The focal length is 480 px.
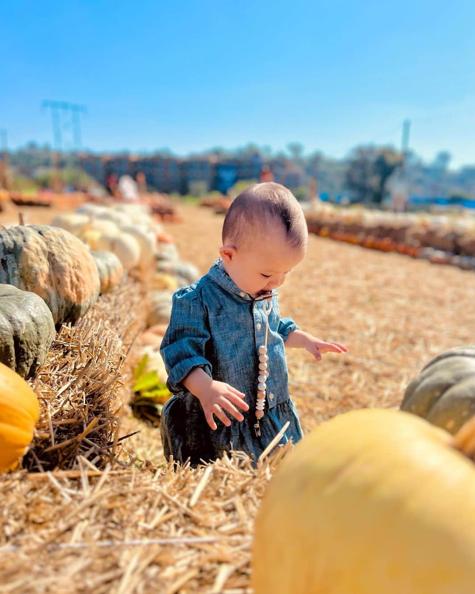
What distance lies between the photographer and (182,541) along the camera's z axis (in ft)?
3.95

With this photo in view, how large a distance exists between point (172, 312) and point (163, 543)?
3.85 ft

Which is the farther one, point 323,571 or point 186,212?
point 186,212

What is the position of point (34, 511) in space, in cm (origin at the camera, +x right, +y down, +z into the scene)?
(-54, 57, 127)

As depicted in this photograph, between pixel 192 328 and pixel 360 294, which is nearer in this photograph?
pixel 192 328

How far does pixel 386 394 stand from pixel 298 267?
669 cm

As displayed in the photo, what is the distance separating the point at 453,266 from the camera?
11.9m

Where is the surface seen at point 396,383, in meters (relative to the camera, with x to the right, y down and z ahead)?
(1.47, 0.80, 4.46)

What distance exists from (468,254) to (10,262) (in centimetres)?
1236

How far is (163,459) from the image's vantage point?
9.85 ft

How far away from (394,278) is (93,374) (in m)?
8.44

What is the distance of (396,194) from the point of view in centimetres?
2874

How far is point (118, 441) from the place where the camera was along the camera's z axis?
2.07 m

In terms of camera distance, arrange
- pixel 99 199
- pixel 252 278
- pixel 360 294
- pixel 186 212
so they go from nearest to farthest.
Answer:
pixel 252 278
pixel 360 294
pixel 99 199
pixel 186 212

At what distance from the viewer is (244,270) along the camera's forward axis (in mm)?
2125

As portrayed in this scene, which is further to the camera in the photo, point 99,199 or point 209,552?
point 99,199

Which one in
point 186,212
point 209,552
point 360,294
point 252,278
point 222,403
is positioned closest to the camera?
point 209,552

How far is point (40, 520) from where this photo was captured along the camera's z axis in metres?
1.24

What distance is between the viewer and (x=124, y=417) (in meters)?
3.30

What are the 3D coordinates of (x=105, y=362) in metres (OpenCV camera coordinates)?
(-0.64, 0.32, 2.36)

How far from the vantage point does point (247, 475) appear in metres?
1.55

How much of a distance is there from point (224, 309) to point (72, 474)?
3.41ft

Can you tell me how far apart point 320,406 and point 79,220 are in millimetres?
3521
